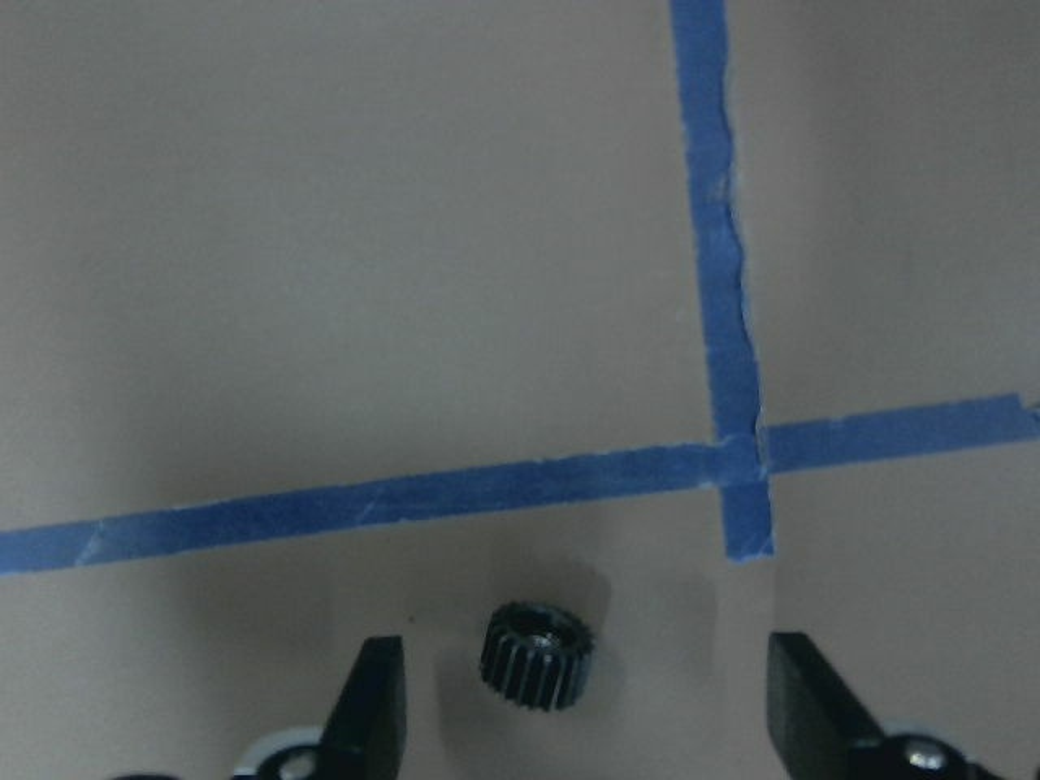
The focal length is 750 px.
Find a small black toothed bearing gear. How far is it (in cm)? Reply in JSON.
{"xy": [537, 657], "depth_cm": 15.0}
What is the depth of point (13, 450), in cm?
16.2
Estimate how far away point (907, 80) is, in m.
0.139
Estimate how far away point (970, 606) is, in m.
0.157
